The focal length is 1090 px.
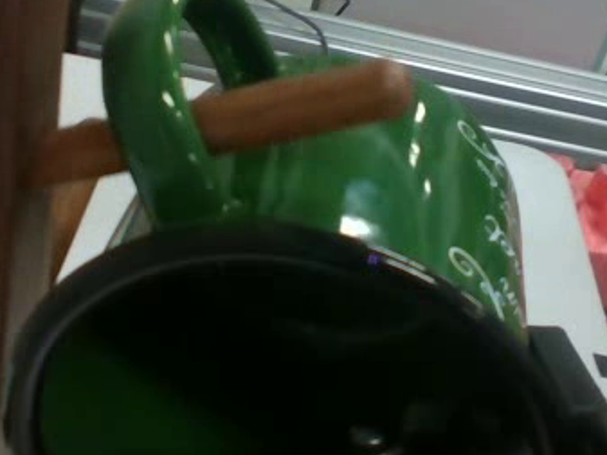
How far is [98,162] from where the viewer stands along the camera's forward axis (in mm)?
168

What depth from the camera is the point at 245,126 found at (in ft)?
0.474

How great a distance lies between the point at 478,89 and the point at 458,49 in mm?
46

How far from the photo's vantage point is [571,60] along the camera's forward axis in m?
1.159

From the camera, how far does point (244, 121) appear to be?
0.144 metres

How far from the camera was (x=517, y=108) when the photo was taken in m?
0.909

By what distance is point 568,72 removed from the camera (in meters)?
0.947

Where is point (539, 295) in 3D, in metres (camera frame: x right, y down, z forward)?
(0.134, 0.039, 0.616)

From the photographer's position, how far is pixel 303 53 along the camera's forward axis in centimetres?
88.6

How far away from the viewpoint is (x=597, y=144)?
94.0 cm

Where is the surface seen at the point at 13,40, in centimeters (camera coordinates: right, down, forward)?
(-4.0, -2.6, 15.3)

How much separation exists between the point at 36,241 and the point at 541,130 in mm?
788

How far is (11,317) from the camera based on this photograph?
182mm

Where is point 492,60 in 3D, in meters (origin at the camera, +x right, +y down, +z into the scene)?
(0.162, -0.144, 0.924)
